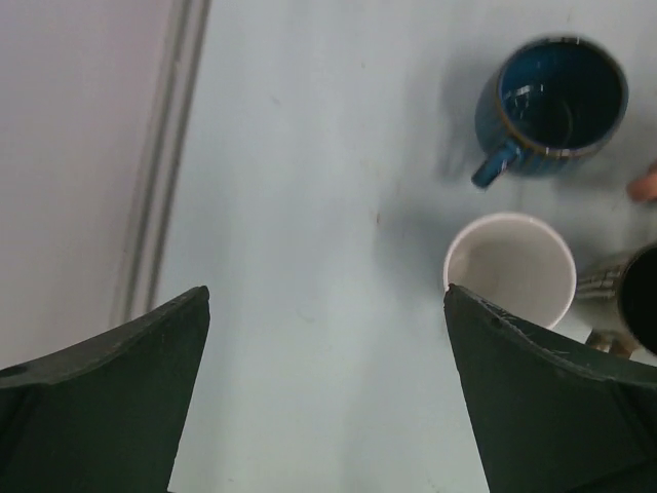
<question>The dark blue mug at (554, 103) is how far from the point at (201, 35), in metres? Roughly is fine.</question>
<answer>About 0.30 m</answer>
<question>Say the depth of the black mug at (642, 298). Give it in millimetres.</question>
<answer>About 222 mm</answer>
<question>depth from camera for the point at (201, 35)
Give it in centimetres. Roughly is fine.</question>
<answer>About 35 cm</answer>
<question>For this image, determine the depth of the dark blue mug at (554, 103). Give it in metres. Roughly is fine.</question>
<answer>About 0.28 m</answer>
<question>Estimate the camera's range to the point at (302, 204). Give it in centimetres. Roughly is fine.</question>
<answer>About 32 cm</answer>
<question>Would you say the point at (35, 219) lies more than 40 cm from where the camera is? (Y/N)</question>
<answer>N</answer>
